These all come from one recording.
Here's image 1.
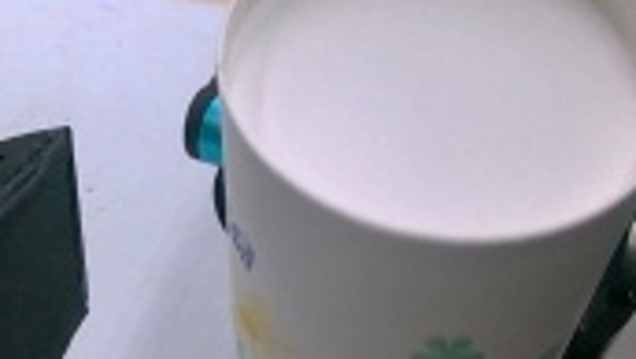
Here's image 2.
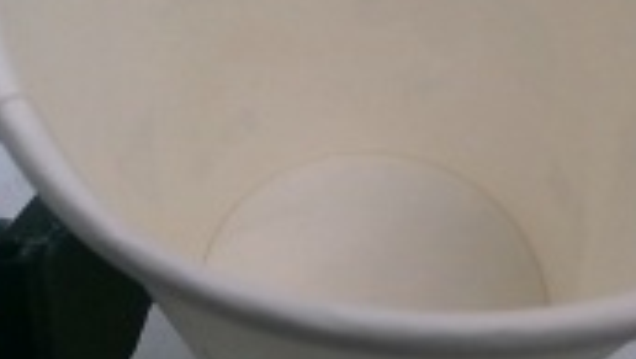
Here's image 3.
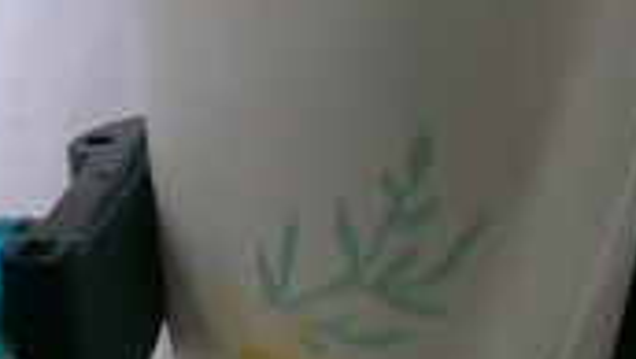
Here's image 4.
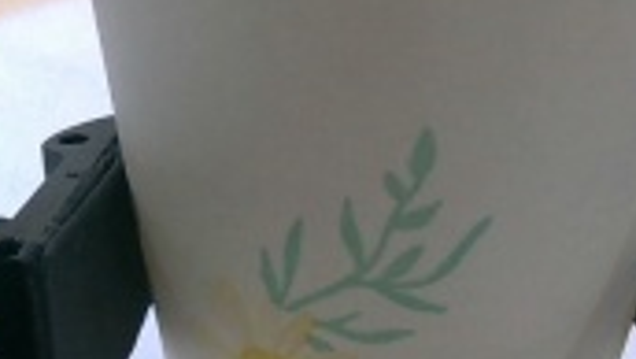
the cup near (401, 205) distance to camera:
7 cm
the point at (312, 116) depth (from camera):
7 cm
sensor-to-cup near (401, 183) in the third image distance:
7 cm
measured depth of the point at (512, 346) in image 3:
8 cm
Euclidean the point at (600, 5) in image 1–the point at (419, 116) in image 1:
3 cm
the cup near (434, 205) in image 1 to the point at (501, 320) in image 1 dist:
2 cm
